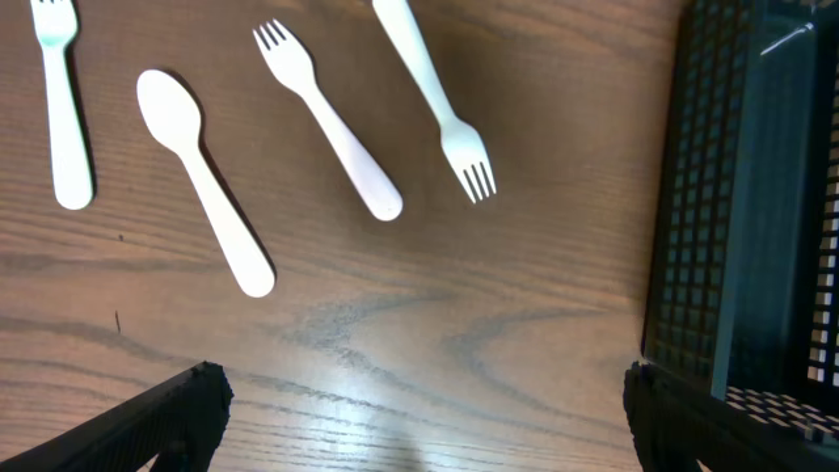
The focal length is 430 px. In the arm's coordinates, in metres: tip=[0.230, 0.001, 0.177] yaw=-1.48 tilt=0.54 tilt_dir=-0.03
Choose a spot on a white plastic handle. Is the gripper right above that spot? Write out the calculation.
White plastic handle: pixel (240, 248)
Going straight down, the gripper lands at: (401, 309)
Gap right in the image ≈ -0.106 m
Gap up in the image ≈ 0.039 m
Image right, in the arm's axes = (cos(yaw), sin(yaw)) = (cos(-1.48), sin(-1.48)) = (0.091, -0.996)
Image up, in the arm's axes = (-sin(yaw), cos(yaw)) = (0.996, 0.091)
Move = gap right × image right + gap up × image up = -0.106 × (0.091, -0.996) + 0.039 × (0.996, 0.091) = (0.029, 0.109) m
Goal = tip + move = (0.230, 0.001) + (0.029, 0.109) = (0.259, 0.110) m
Distance to move = √(0.029² + 0.109²) = 0.113 m
Lined up (within 0.02 m)? 0.113 ≥ 0.02, so no
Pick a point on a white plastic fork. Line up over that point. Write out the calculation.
White plastic fork: pixel (464, 150)
Going straight down, the gripper lands at: (401, 309)
Gap right in the image ≈ 0.040 m
Gap up in the image ≈ 0.106 m
Image right, in the arm's axes = (cos(yaw), sin(yaw)) = (cos(-1.48), sin(-1.48)) = (0.091, -0.996)
Image up, in the arm's axes = (-sin(yaw), cos(yaw)) = (0.996, 0.091)
Move = gap right × image right + gap up × image up = 0.040 × (0.091, -0.996) + 0.106 × (0.996, 0.091) = (0.109, -0.030) m
Goal = tip + move = (0.230, 0.001) + (0.109, -0.030) = (0.339, -0.029) m
Distance to move = √(0.109² + (-0.030)²) = 0.113 m
Already lined up (within 0.02 m)? 0.113 ≥ 0.02, so no
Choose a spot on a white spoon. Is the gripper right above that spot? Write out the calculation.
White spoon: pixel (171, 112)
Going straight down, the gripper lands at: (401, 309)
Gap right in the image ≈ -0.155 m
Gap up in the image ≈ 0.128 m
Image right, in the arm's axes = (cos(yaw), sin(yaw)) = (cos(-1.48), sin(-1.48)) = (0.091, -0.996)
Image up, in the arm's axes = (-sin(yaw), cos(yaw)) = (0.996, 0.091)
Move = gap right × image right + gap up × image up = -0.155 × (0.091, -0.996) + 0.128 × (0.996, 0.091) = (0.113, 0.166) m
Goal = tip + move = (0.230, 0.001) + (0.113, 0.166) = (0.343, 0.167) m
Distance to move = √(0.113² + 0.166²) = 0.201 m
Lined up (within 0.02 m)? 0.201 ≥ 0.02, so no
